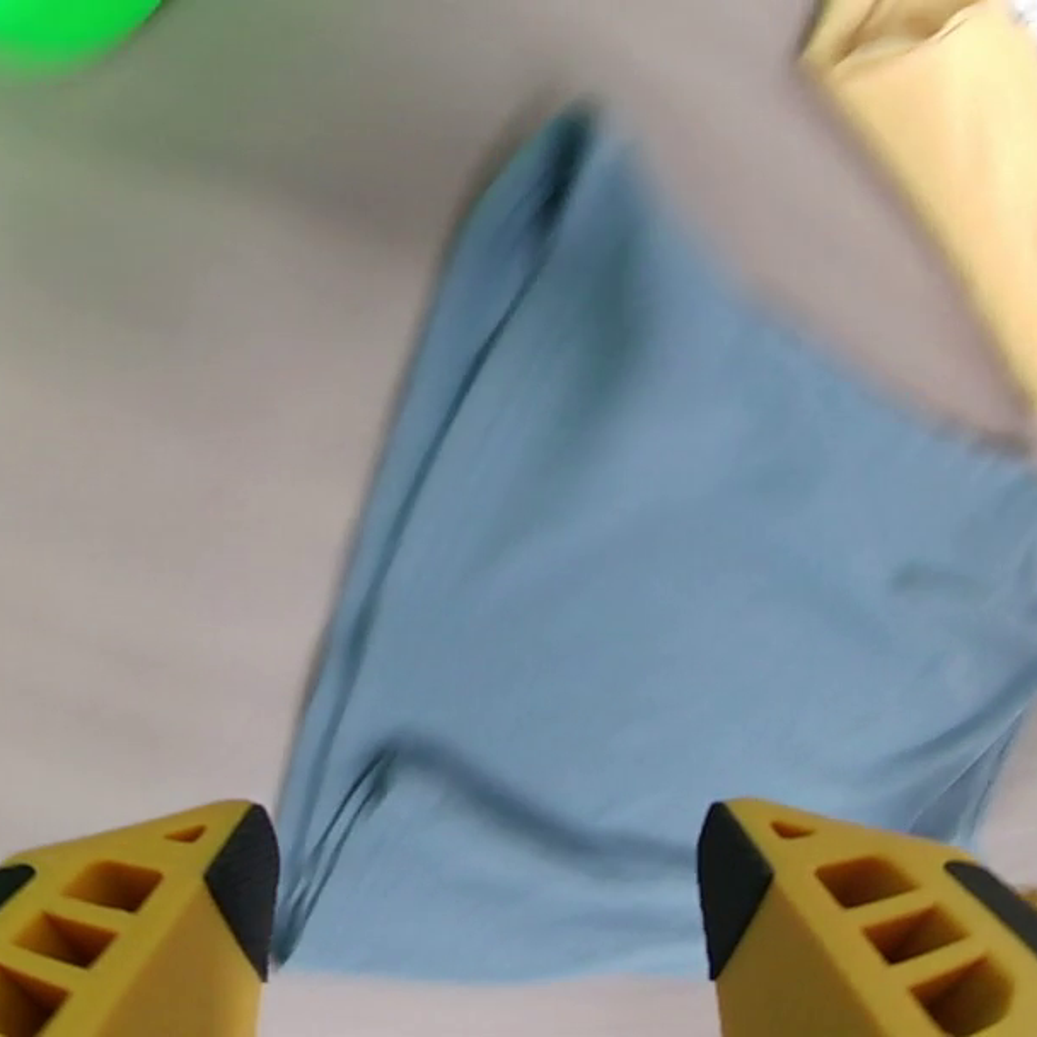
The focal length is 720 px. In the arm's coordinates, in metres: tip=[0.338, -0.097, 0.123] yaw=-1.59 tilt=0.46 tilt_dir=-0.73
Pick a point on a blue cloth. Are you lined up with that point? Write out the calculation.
Blue cloth: at (666, 570)
Spot straight below the gripper: (341, 626)
Offset right in the image ~ 0.106 m
Offset up in the image ~ 0.009 m
Image right, in the arm's axes = (cos(yaw), sin(yaw)) = (cos(-1.59), sin(-1.59)) = (-0.019, -1.000)
Image up, in the arm's axes = (-sin(yaw), cos(yaw)) = (1.000, -0.019)
Move = offset right * image right + offset up * image up = 0.106 * (-0.019, -1.000) + 0.009 * (1.000, -0.019) = (0.007, -0.106) m
Target = tip + move = (0.338, -0.097) + (0.007, -0.106) = (0.345, -0.203) m
Length of the move = sqrt(0.007**2 + (-0.106)**2) = 0.106 m
Lined up (within 0.02 m)? 0.106 >= 0.02, so no
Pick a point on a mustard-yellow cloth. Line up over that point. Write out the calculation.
Mustard-yellow cloth: at (945, 87)
Spot straight below the gripper: (341, 626)
Offset right in the image ~ 0.231 m
Offset up in the image ~ 0.206 m
Image right, in the arm's axes = (cos(yaw), sin(yaw)) = (cos(-1.59), sin(-1.59)) = (-0.019, -1.000)
Image up, in the arm's axes = (-sin(yaw), cos(yaw)) = (1.000, -0.019)
Move = offset right * image right + offset up * image up = 0.231 * (-0.019, -1.000) + 0.206 * (1.000, -0.019) = (0.202, -0.235) m
Target = tip + move = (0.338, -0.097) + (0.202, -0.235) = (0.540, -0.332) m
Length of the move = sqrt(0.202**2 + (-0.235)**2) = 0.310 m
Lined up before the move (within 0.02 m)? 0.310 >= 0.02, so no
